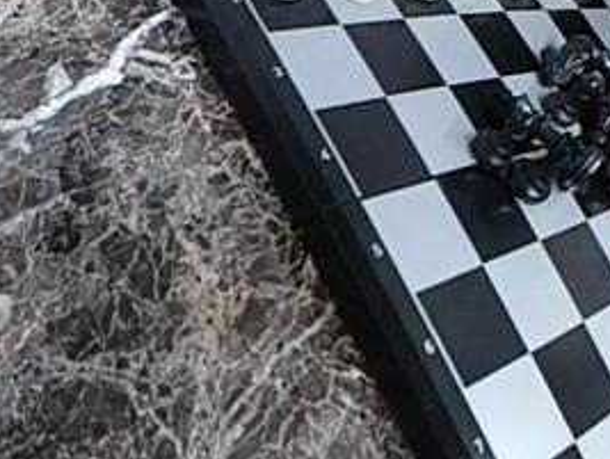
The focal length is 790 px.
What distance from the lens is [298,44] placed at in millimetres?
255

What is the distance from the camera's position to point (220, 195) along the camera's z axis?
0.232 meters

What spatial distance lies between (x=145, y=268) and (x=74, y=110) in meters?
0.054

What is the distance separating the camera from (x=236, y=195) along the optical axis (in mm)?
235

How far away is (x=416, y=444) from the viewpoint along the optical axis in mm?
219

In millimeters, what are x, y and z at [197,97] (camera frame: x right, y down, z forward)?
(-34, -42, 246)

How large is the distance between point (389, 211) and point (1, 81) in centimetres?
12.2

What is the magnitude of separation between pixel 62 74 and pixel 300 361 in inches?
4.38

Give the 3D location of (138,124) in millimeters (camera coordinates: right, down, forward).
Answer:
(-50, -32, 231)

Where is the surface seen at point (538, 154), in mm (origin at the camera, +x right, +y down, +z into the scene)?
(84, -28, 276)

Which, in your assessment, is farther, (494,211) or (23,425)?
(494,211)

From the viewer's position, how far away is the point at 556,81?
1.021 feet

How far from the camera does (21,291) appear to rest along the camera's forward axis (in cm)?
19.0

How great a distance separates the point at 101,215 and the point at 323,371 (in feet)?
0.249

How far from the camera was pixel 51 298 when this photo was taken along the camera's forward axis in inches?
7.60

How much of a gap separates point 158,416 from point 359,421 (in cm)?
5.9

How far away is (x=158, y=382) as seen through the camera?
196mm

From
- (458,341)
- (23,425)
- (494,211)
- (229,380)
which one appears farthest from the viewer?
(494,211)

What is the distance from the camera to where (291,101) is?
0.788ft

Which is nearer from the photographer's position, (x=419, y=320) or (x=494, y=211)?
(x=419, y=320)

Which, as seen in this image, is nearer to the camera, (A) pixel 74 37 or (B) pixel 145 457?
(B) pixel 145 457

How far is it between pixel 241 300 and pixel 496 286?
82 millimetres

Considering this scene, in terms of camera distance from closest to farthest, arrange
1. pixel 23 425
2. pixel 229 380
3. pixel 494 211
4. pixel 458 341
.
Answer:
1. pixel 23 425
2. pixel 229 380
3. pixel 458 341
4. pixel 494 211
